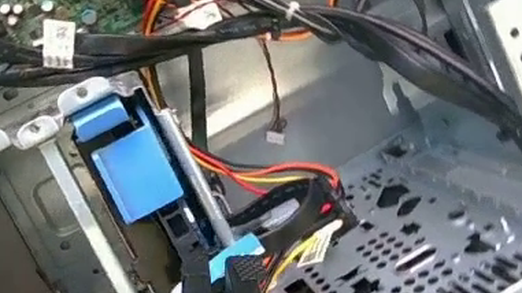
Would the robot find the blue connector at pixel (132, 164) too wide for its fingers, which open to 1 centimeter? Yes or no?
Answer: Yes.
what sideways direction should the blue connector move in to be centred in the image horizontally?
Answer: Right.
